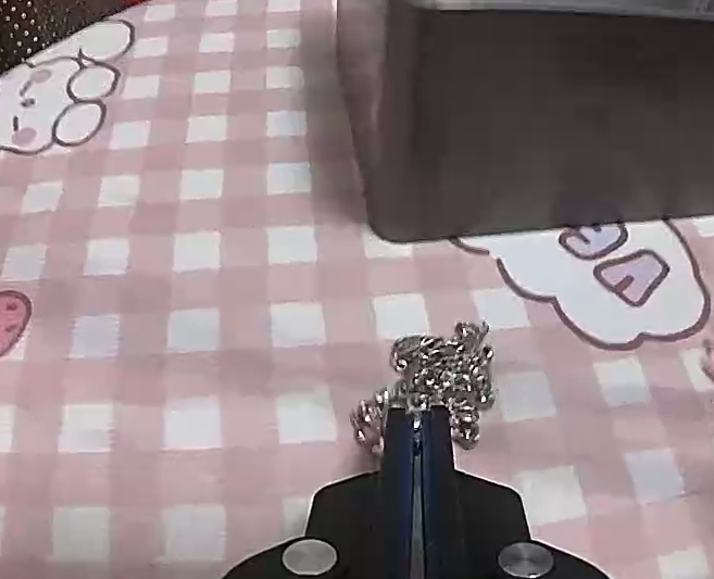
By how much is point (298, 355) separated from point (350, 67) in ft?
0.298

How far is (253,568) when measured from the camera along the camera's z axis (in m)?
0.077

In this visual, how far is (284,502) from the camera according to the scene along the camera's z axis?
5.16 inches

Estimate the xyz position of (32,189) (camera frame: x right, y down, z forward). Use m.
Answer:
(-0.098, -0.028, 0.183)

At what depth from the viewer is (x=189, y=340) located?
154mm

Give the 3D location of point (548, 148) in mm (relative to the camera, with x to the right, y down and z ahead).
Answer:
(45, -34, 153)

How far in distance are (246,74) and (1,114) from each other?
8.8 centimetres

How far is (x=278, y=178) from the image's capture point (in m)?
0.187

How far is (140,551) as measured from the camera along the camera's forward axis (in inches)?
4.85

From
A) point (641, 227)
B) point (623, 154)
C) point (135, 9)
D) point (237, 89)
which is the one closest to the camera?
point (623, 154)

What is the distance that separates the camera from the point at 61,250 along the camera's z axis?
169 mm

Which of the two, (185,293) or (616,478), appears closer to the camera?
(616,478)

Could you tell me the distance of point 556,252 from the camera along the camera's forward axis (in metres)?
0.173

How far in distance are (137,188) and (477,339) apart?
10.3cm

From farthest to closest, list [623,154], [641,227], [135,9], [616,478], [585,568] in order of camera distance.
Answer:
[135,9] > [641,227] > [623,154] > [616,478] > [585,568]

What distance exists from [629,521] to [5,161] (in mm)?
200

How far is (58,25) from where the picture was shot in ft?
2.023

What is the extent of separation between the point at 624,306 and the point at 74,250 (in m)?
0.145

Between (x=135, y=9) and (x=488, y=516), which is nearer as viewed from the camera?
(x=488, y=516)

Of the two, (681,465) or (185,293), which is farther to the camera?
(185,293)

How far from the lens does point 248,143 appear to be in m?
0.196

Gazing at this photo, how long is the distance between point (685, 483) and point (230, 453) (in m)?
0.099

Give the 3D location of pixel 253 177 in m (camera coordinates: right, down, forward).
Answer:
(-0.029, -0.031, 0.187)
